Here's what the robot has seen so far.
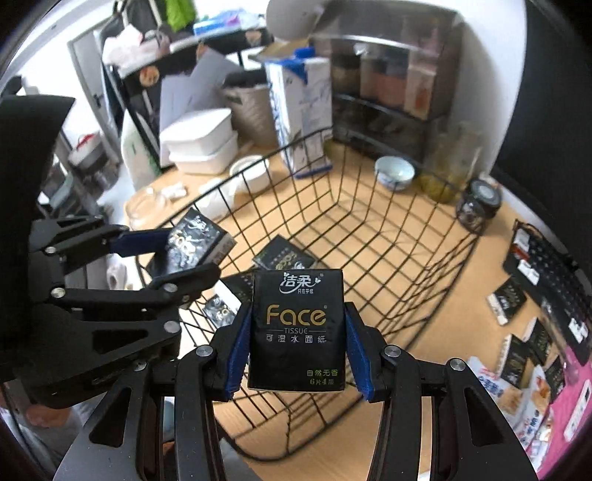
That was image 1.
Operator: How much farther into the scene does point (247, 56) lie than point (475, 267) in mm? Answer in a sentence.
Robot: The difference in camera distance, point (247, 56) minus point (475, 267), is 144 millimetres.
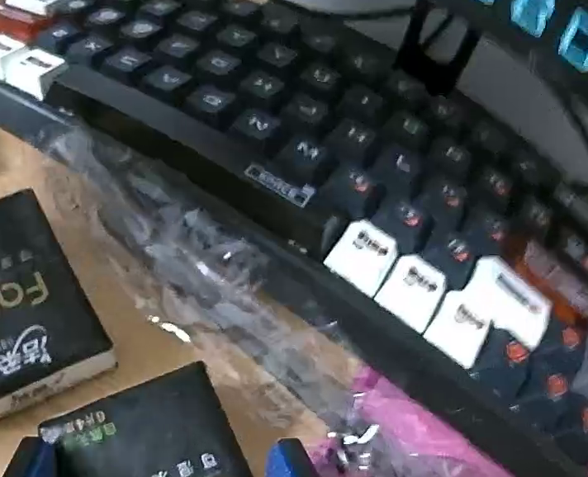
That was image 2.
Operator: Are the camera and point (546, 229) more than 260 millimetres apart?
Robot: no
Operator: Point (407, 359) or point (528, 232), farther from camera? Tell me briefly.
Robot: For point (407, 359) versus point (528, 232), the deeper object is point (528, 232).
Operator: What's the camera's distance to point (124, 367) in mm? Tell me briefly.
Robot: The camera's distance to point (124, 367) comes out to 141 millimetres.
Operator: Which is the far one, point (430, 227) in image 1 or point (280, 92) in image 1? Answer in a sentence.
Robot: Between point (430, 227) in image 1 and point (280, 92) in image 1, the object deeper in the scene is point (430, 227) in image 1.
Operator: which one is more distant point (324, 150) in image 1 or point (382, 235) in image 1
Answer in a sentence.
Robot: Between point (324, 150) in image 1 and point (382, 235) in image 1, the object deeper in the scene is point (324, 150) in image 1.
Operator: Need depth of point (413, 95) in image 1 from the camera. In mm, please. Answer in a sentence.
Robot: The camera is separated from point (413, 95) in image 1 by 242 millimetres.
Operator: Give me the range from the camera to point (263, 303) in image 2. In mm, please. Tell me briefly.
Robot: Point (263, 303) in image 2 is at a depth of 152 millimetres.
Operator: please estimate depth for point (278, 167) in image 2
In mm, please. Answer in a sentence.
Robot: From the lens, point (278, 167) in image 2 is about 162 millimetres away.
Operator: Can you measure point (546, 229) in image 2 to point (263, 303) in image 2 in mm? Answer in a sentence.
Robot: As the crow flies, point (546, 229) in image 2 to point (263, 303) in image 2 is 109 millimetres.
